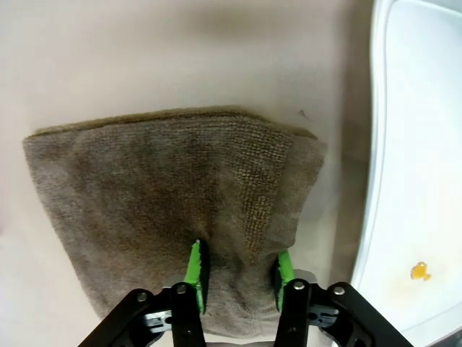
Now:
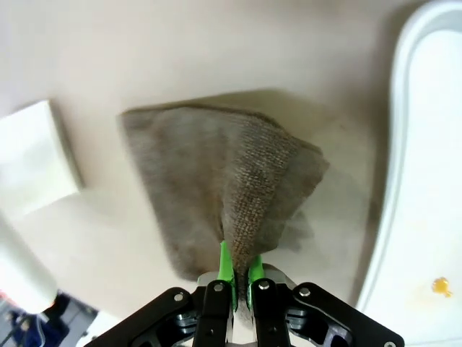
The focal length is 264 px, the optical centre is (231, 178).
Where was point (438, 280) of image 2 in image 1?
[416, 266]
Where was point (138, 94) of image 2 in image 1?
[39, 104]
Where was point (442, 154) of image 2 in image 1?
[415, 131]
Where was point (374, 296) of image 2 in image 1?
hidden
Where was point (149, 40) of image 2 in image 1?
[53, 31]
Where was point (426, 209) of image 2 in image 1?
[403, 194]
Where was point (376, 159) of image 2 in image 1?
[346, 148]
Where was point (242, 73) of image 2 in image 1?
[173, 57]
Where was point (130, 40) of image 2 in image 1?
[30, 35]
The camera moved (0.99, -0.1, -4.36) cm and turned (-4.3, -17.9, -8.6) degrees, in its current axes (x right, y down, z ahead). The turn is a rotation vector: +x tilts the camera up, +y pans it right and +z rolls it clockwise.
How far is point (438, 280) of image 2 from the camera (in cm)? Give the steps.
Same point in image 1: (416, 266)
Lens distortion: too large to triangulate
Estimated depth ≈ 17.0 cm
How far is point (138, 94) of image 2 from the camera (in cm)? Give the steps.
Same point in image 1: (39, 104)
Lens distortion: too large to triangulate
Estimated depth ≈ 18.2 cm
